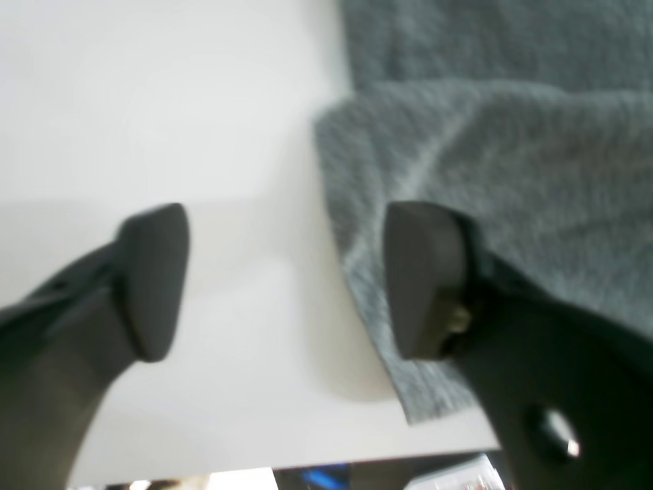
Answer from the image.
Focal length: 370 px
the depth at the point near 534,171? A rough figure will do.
16cm
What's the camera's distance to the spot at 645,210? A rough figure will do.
16cm
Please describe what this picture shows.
The picture shows a grey piece of fabric lying on a white surface, with two dark gripper fingers in the foreground and some blurred items beyond the edge of the surface.
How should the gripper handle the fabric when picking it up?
It should pinch a raised fold or an edge of the fabric gently and lift it slowly.
